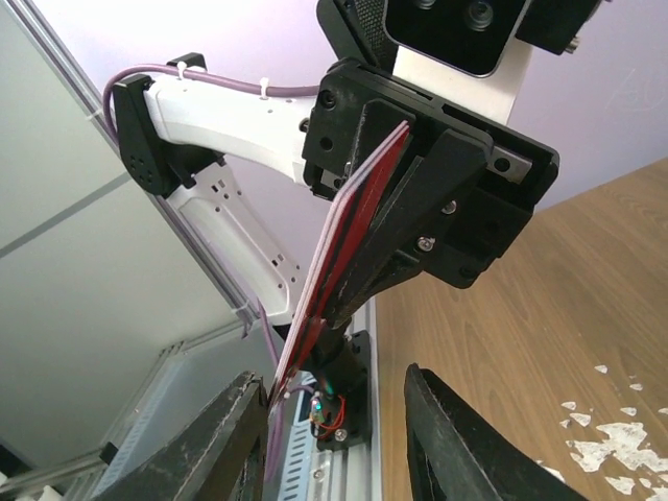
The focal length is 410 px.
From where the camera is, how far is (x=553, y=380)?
414 mm

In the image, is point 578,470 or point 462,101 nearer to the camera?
point 462,101

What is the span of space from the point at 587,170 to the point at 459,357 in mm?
435

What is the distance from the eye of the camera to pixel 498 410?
0.42 metres

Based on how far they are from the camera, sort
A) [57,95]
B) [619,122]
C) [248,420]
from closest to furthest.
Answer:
1. [248,420]
2. [619,122]
3. [57,95]

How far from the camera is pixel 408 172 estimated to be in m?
0.14

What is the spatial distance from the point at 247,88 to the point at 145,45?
0.47 meters

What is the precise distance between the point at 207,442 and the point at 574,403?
41.9 centimetres

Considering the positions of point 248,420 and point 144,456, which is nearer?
point 248,420

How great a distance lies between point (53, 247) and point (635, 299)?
106.7 centimetres

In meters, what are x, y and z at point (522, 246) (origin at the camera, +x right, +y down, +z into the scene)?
(0.290, -0.008, 0.632)

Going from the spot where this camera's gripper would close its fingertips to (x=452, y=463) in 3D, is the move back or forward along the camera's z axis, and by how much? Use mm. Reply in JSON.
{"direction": "back", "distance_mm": 30}

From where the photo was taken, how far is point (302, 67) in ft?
2.17

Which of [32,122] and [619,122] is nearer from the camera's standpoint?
[619,122]

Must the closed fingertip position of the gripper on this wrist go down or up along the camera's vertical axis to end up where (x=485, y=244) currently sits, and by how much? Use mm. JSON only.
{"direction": "up", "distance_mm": 36}

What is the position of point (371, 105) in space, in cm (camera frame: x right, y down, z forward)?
(1.3, -5.3, 14.9)

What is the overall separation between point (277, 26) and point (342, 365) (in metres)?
0.52

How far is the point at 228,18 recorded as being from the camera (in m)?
0.64

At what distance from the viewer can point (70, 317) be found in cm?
98.6

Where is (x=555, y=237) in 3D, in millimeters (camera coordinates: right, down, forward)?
(330, -22, 608)

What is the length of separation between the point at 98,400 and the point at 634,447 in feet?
3.95

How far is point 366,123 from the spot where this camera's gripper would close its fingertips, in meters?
0.09

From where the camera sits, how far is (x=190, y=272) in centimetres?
90.7

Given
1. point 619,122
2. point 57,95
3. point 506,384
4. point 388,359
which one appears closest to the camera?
point 506,384

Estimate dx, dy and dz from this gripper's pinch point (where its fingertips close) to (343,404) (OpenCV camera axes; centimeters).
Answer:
(1.0, 15.9, 41.7)

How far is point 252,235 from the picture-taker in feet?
1.49

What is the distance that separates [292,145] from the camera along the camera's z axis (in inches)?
11.93
